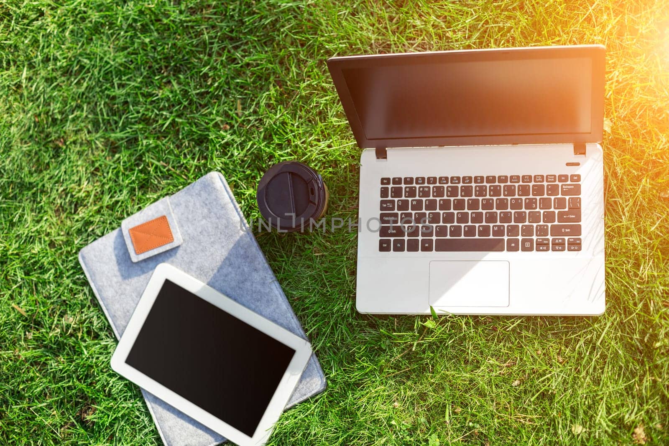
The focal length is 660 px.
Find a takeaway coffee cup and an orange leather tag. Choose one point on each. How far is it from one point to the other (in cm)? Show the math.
Takeaway coffee cup: at (292, 196), depth ≈ 91.0 cm
Orange leather tag: at (151, 235), depth ≈ 99.3 cm
Offset across the image ≈ 22.3 cm
Depth offset = 99.3 - 91.0 = 8.3 cm
Distance = √(offset across the image² + depth offset²) = √(22.3² + 8.3²) = 23.8 cm
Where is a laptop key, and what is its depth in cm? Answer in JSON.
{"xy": [469, 245], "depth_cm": 84.9}
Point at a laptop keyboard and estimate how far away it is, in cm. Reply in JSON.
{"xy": [479, 212], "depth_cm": 85.0}
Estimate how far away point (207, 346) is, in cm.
94.9
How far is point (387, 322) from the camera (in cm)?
94.8
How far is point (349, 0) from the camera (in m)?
1.000
